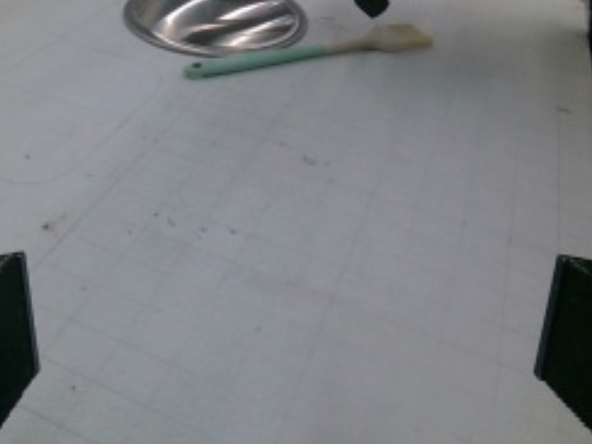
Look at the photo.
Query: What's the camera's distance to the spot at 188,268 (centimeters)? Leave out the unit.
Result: 23.5
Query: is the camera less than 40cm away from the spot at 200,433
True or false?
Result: true
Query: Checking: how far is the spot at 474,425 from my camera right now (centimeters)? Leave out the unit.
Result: 20.2
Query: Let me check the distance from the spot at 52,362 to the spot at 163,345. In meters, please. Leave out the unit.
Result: 0.043
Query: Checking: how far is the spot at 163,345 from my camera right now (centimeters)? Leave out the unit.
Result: 20.4
